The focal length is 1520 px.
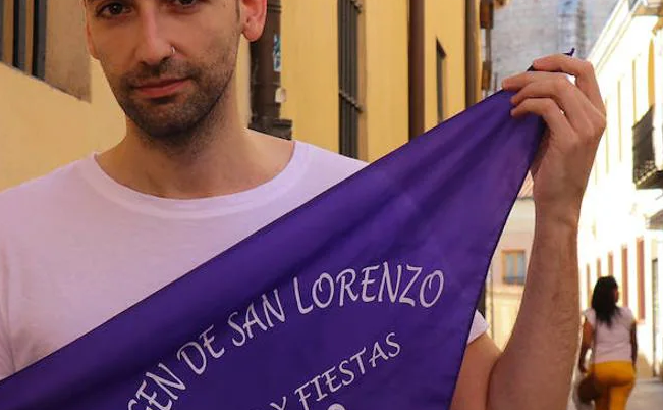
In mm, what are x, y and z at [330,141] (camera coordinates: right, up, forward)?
(-7, 380, 9092)

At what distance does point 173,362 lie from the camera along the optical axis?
2152mm

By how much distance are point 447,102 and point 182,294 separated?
1516 centimetres

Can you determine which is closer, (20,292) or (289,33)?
(20,292)

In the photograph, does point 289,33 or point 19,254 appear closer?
point 19,254

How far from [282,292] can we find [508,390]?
1.15 ft

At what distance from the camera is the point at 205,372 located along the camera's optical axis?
2158 mm

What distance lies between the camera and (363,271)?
88.7 inches

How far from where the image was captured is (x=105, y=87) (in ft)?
15.5

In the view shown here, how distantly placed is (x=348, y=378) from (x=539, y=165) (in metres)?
0.44

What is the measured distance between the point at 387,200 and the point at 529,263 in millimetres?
232

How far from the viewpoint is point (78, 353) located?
208 centimetres

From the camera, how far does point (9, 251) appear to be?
2119mm

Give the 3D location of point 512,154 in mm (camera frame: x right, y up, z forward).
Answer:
(282, 79, 2396)

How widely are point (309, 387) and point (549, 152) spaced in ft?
1.60

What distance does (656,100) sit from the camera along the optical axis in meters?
38.1

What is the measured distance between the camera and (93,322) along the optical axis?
83.2 inches

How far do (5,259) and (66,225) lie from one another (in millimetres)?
99

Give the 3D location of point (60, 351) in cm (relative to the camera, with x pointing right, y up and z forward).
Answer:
(-38, -20, 209)

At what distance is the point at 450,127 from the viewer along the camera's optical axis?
7.96 feet
